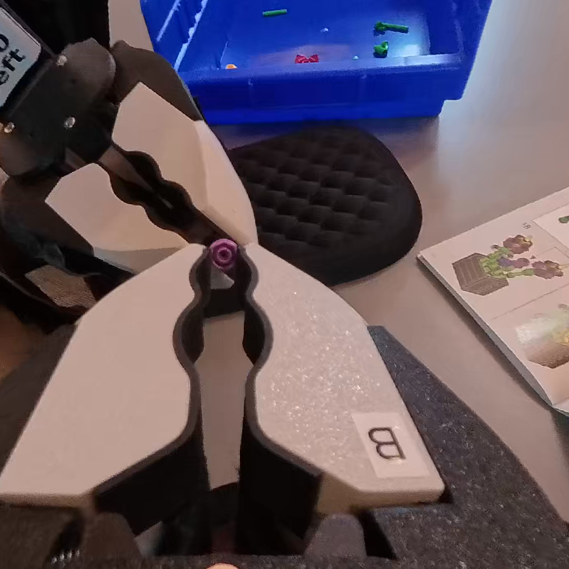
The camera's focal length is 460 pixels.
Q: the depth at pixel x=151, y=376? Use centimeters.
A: It's roughly 8.0 centimeters from the lens.
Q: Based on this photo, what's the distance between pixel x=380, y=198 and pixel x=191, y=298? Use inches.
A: That's roughly 8.0 inches.
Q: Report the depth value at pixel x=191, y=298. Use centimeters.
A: Depth: 10.1 centimeters.
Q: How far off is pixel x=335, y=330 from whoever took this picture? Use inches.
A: Close to 3.8 inches.
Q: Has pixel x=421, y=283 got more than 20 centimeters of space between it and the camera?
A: yes
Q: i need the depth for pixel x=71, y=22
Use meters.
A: I'd say 0.803 meters.
